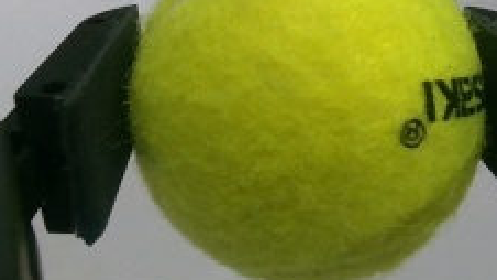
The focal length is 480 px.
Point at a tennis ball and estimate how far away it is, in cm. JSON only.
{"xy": [308, 115], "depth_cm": 7.5}
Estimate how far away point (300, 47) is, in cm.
7.5
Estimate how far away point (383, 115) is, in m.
0.076
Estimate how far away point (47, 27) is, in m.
0.298
